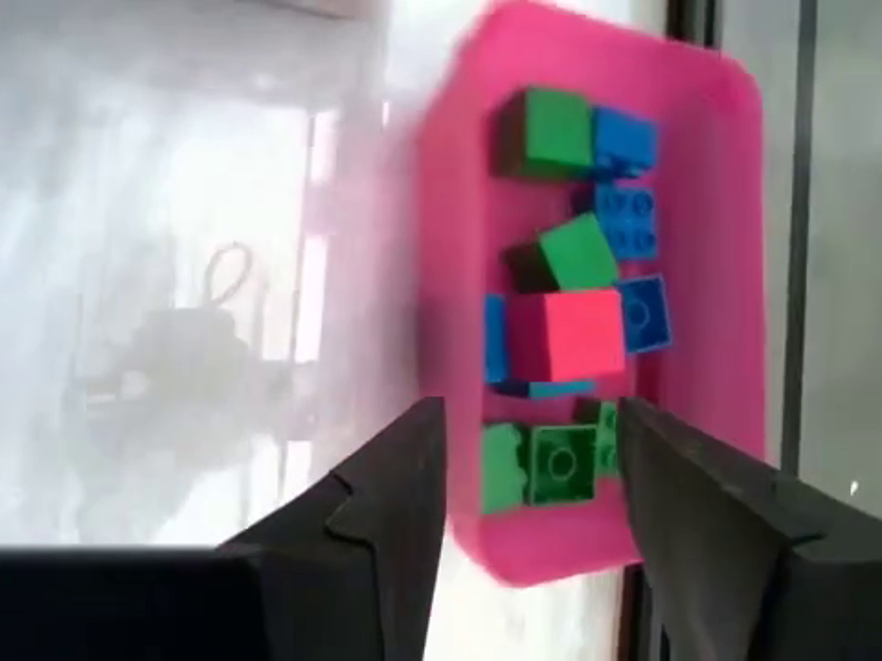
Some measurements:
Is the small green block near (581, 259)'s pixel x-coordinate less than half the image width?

no

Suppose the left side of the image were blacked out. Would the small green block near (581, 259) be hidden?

no

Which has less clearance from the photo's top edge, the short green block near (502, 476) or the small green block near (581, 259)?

the small green block

